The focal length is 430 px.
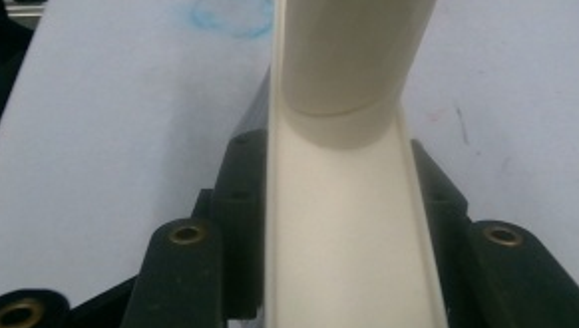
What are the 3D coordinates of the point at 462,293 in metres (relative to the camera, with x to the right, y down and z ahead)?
(0.029, 0.021, 0.072)

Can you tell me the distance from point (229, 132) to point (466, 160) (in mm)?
103

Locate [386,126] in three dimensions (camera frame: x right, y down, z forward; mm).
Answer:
(20, -8, 91)

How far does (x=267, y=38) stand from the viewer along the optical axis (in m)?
0.23

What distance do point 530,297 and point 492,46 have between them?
7.92 inches

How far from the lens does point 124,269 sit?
0.15 m

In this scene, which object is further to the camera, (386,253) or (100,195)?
(100,195)

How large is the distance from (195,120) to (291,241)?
12.7cm

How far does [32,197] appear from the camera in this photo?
0.17 metres

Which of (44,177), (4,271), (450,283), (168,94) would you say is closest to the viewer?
(450,283)

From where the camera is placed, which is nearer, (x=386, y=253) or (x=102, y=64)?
(x=386, y=253)

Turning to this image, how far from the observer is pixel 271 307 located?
0.232 ft

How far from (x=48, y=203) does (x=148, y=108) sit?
0.189 feet

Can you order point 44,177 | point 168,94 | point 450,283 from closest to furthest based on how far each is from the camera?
point 450,283 → point 44,177 → point 168,94

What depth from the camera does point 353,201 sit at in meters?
0.08

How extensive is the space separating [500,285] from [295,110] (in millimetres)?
50

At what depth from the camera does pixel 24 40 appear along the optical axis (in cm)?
31.0

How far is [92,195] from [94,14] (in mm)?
116

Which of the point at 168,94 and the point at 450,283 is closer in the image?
the point at 450,283

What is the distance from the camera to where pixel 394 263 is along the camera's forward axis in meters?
0.07

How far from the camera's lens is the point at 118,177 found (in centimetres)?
17.4

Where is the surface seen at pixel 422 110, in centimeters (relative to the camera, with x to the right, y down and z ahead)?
(6.2, -2.5, 20.1)

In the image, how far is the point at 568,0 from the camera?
9.98 inches
